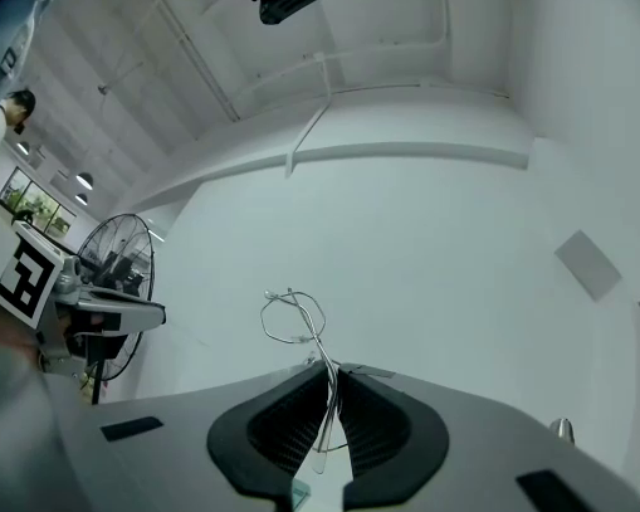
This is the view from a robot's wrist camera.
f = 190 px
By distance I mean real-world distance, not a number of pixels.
distance between pixel (x=413, y=340) and pixel (x=472, y=308) = 18.7 centimeters
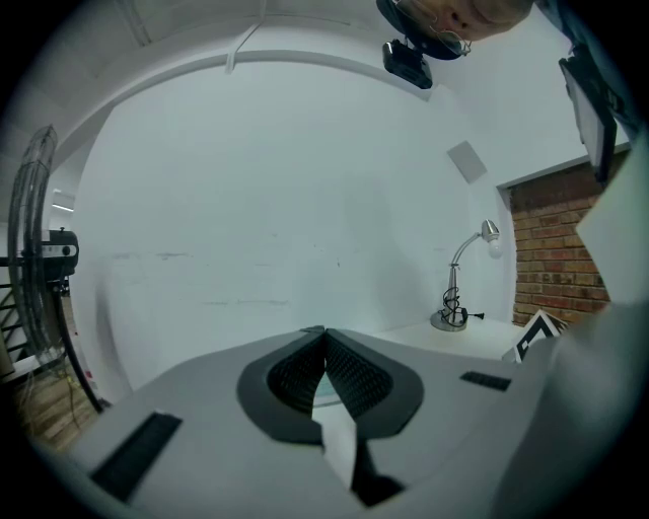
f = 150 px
distance between pixel (x=306, y=191) and pixel (x=202, y=212) = 33.8 centimeters
